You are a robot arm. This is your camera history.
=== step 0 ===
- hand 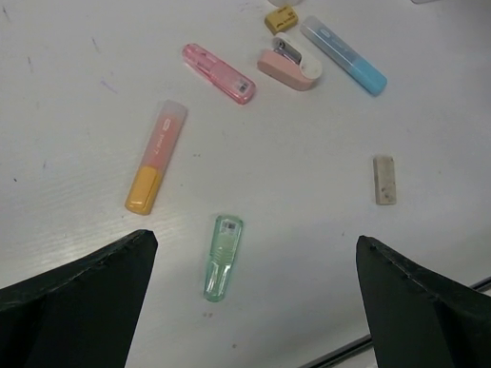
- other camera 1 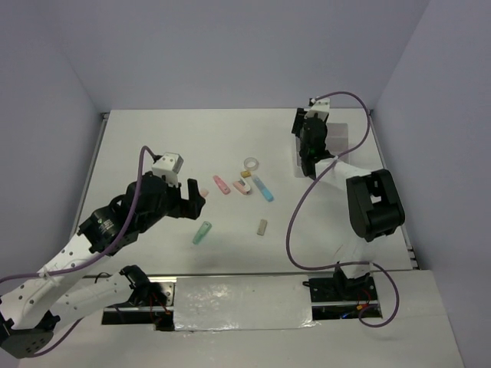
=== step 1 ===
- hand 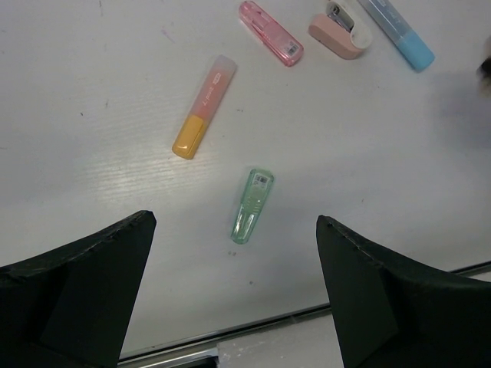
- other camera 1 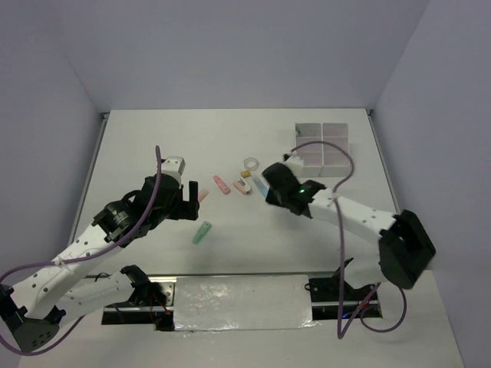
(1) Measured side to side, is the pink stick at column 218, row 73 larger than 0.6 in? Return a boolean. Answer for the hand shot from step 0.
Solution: true
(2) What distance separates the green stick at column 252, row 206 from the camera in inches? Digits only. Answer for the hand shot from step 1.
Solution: 13
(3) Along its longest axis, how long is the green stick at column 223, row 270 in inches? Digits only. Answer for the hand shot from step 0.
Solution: 3
